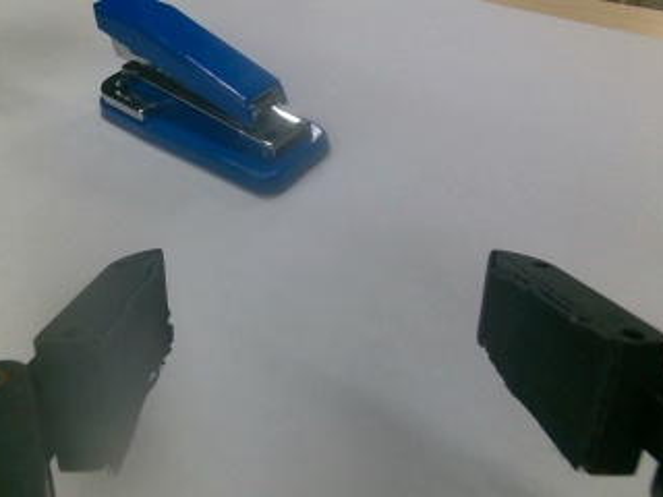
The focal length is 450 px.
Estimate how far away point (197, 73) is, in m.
0.200
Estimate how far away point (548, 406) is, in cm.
7.7
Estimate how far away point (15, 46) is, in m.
0.326
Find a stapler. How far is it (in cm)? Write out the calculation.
Position in the image: (191, 96)
Edge pixels: (172, 149), (228, 45)
Size in pixels = sqrt((228 - 172)^2 + (149 - 45)^2) = 118 px
True size ≈ 5.5 cm
Depth = focal length * true size / size in pixels = 450 * 5.5 / 118 = 21.0 cm
